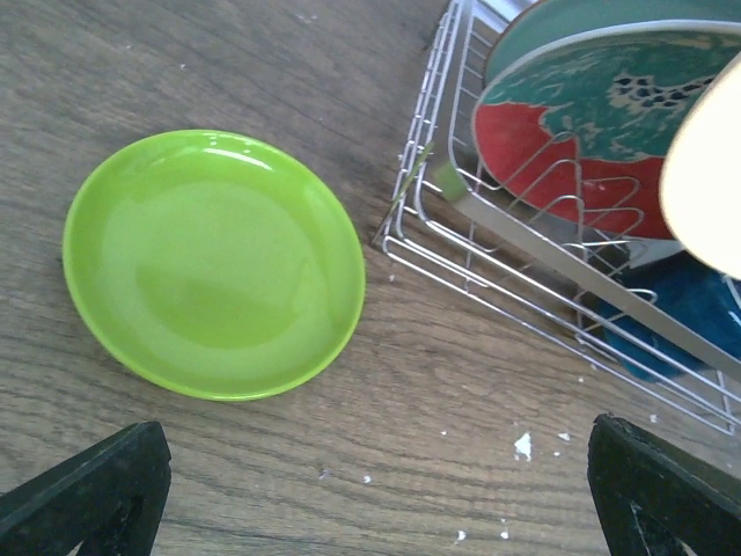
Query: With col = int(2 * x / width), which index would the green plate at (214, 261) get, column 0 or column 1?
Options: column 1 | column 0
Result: column 0
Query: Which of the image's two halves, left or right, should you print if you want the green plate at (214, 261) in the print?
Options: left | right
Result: left
